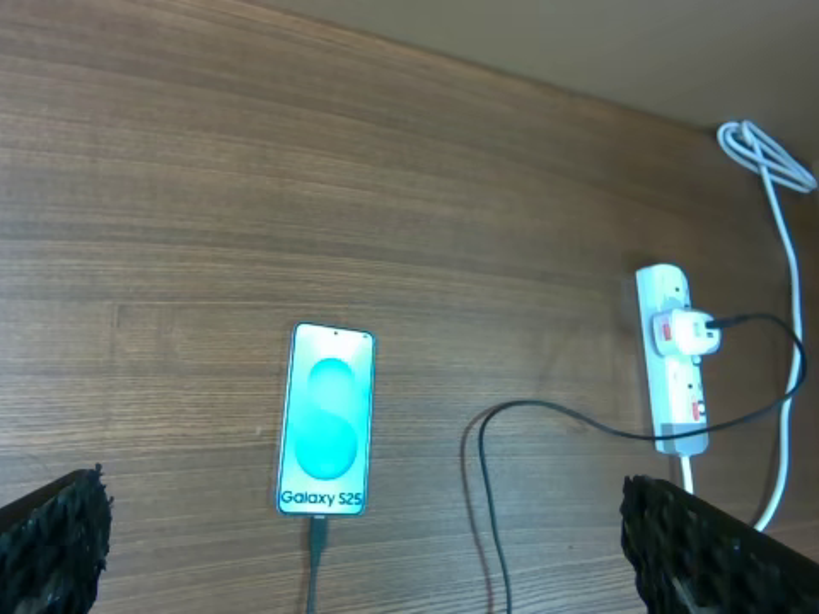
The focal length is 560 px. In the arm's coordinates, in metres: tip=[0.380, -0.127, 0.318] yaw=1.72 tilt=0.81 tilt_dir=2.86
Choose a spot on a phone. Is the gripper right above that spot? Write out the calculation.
Phone: pixel (331, 365)
Going straight down, the gripper lands at: (183, 465)
Error right in the image ~ 0.107 m
Error up in the image ~ 0.078 m
Image right, in the arm's axes = (cos(yaw), sin(yaw)) = (cos(1.72), sin(1.72)) = (-0.149, 0.989)
Image up, in the arm's axes = (-sin(yaw), cos(yaw)) = (-0.989, -0.149)
Move = error right * image right + error up * image up = 0.107 * (-0.149, 0.989) + 0.078 * (-0.989, -0.149) = (-0.093, 0.094) m
New position = tip + move = (0.380, -0.127) + (-0.093, 0.094) = (0.287, -0.033) m
Length of the move = sqrt((-0.093)**2 + 0.094**2) = 0.132 m
Lined up (within 0.02 m)? 0.132 >= 0.02, so no
